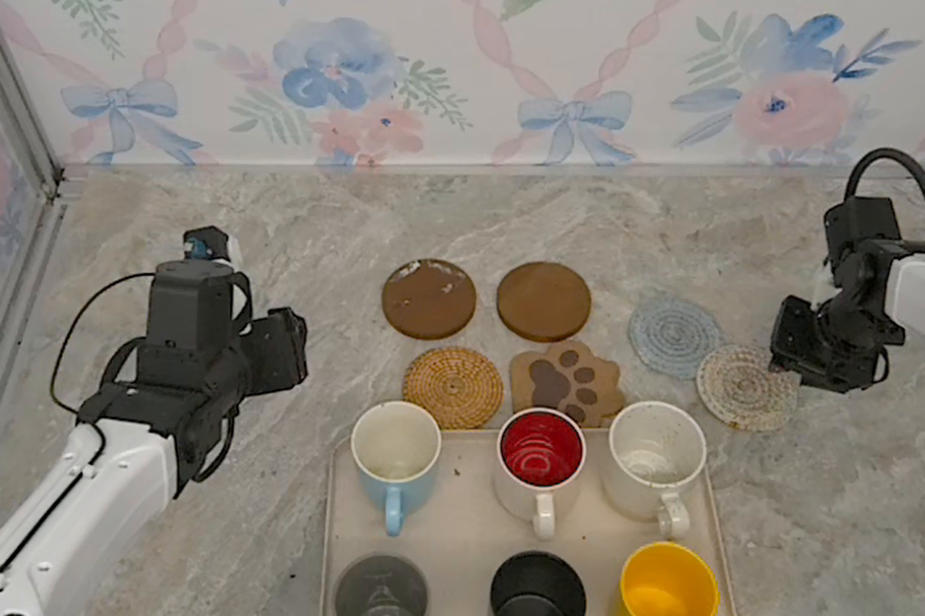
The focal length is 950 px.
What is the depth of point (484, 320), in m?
1.084
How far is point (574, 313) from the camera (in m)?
1.085
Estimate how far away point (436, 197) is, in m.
1.204
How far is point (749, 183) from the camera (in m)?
1.229
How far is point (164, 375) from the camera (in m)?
0.677
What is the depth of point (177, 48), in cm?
112.4
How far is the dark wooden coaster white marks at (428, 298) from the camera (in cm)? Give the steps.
Edge pixels: (396, 265), (461, 331)
True size: about 10.9 cm
Apparent size = sqrt((461 - 396)^2 + (331 - 265)^2) = 93 px
Depth = focal length * true size / apparent size = 950 * 10.9 / 93 = 111.3 cm
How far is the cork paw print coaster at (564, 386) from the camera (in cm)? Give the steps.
Edge pixels: (507, 386), (620, 386)
True size: about 12.2 cm
Apparent size = 620 - 507 = 113 px
Depth = focal length * true size / apparent size = 950 * 12.2 / 113 = 102.6 cm
